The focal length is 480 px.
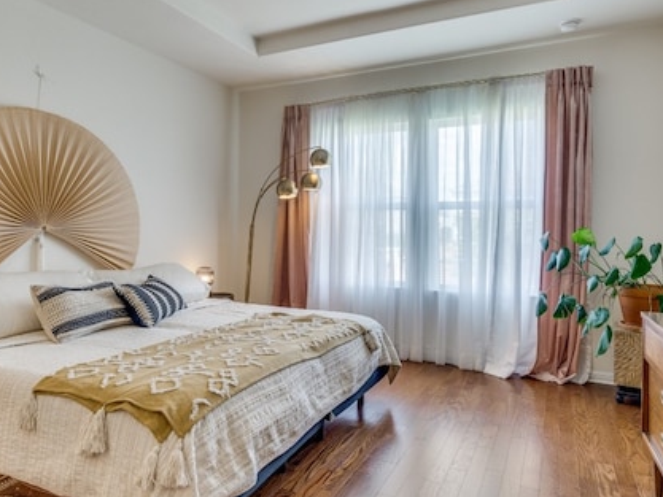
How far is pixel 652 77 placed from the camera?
359 cm

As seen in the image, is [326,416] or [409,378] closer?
[326,416]

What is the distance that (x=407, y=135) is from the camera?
14.0ft

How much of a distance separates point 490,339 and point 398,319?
2.58 feet

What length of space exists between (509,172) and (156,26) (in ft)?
9.53

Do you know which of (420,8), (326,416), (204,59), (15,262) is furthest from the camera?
(204,59)

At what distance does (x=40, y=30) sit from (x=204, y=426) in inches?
116

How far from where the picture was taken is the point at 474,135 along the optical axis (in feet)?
13.3

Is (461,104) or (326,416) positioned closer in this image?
(326,416)

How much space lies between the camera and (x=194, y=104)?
449cm

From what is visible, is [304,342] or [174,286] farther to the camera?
[174,286]

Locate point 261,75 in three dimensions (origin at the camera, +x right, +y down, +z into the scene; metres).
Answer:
(-0.68, -1.66, 4.58)

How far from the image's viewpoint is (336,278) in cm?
454

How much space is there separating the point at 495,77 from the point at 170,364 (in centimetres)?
343

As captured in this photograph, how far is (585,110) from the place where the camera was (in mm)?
3671

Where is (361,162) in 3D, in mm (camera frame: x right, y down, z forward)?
(270, -789, 4446)

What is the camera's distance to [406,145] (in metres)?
4.27

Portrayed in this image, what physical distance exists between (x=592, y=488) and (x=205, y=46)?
3.82 meters

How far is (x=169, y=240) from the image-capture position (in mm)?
4212

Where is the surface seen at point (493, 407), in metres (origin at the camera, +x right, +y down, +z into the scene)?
(1.05, 1.04, 3.18)

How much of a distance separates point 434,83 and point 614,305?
2285mm

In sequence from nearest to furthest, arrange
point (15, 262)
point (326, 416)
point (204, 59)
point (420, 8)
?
point (326, 416) → point (15, 262) → point (420, 8) → point (204, 59)

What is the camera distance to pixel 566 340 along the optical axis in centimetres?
373
